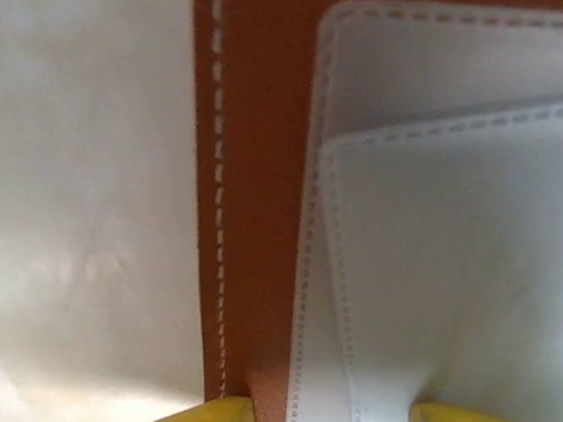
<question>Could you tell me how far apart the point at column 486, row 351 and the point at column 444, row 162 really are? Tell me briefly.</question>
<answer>Close to 3.1 centimeters.</answer>
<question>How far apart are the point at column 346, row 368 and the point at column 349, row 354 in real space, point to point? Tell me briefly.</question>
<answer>Best guess: 0.3 centimeters.</answer>
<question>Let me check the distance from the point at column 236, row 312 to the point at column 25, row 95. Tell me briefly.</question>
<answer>4.0 centimeters or so.</answer>
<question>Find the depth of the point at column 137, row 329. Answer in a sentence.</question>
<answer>The camera is 9.5 centimeters from the point at column 137, row 329.</answer>
